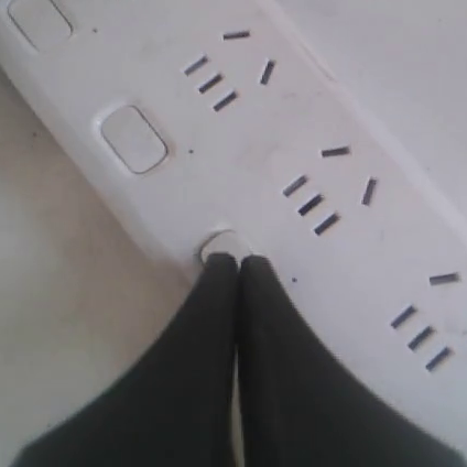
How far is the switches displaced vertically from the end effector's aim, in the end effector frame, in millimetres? Up by 32 mm.
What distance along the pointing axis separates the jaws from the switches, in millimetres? 34 mm.
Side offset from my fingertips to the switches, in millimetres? Left by 27 mm.
